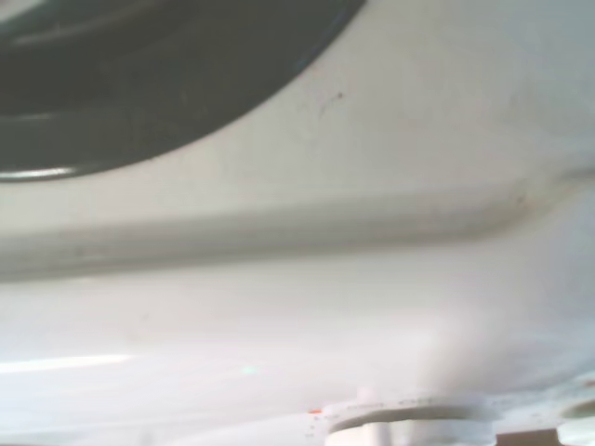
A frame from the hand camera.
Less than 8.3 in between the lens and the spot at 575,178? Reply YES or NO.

YES

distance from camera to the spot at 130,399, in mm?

122 mm

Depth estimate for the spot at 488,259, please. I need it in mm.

113 mm

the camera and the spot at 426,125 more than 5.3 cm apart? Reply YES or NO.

YES

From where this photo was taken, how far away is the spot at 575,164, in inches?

4.8 in

